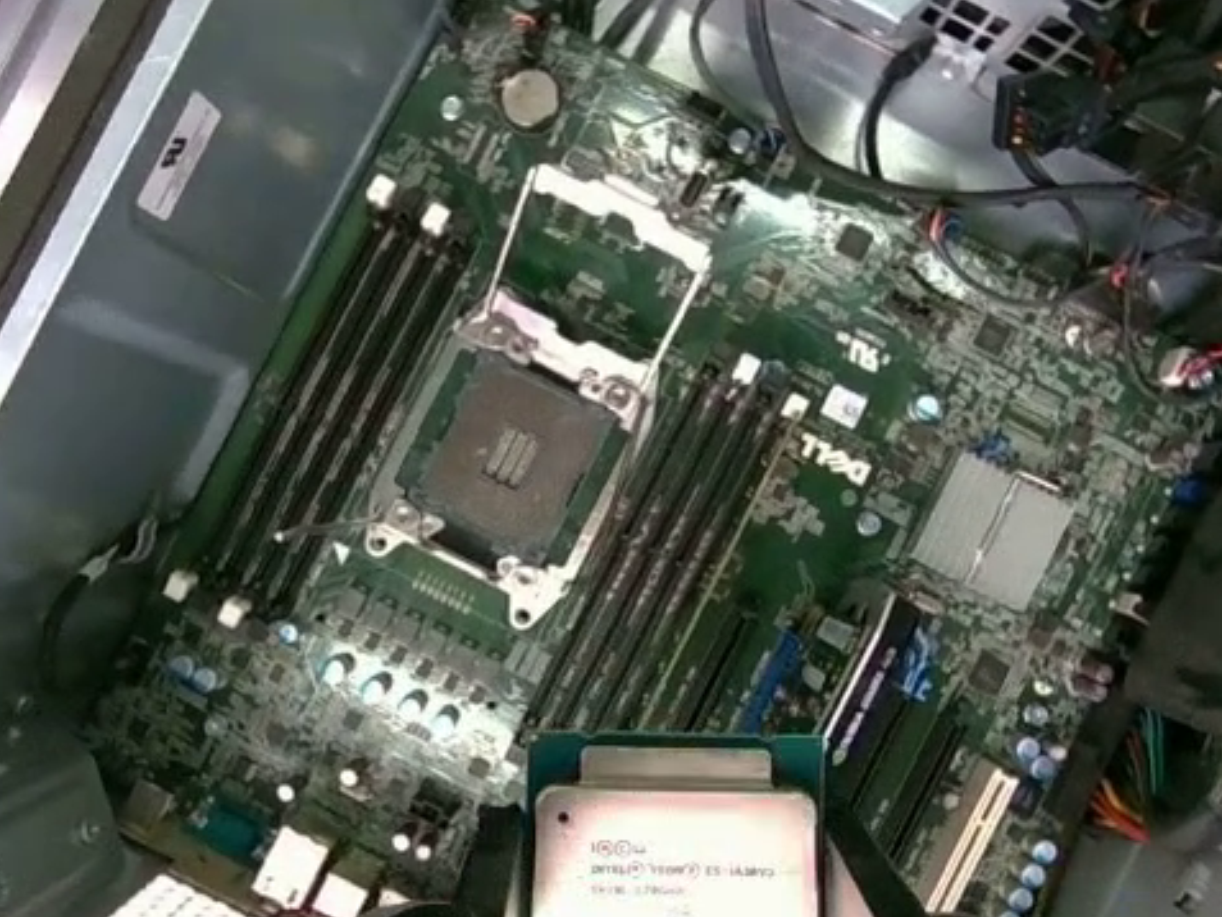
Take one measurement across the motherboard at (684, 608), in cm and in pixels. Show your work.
True span ≈ 30.8 cm
Endpoints: (252, 392), (1049, 791)
Apparent span = √((1049 - 252)² + (791 - 392)²) = 891 px
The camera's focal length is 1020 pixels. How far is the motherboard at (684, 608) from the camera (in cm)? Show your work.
Distance = focal length × true span / apparent span = 1020 × 30.8 / 891 = 35.3 cm
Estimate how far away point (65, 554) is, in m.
0.287
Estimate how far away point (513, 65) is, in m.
0.353
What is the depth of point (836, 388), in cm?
35.2
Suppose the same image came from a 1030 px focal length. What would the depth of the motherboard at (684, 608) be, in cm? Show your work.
Distance = focal length × true span / apparent span = 1030 × 30.8 / 891 = 35.6 cm
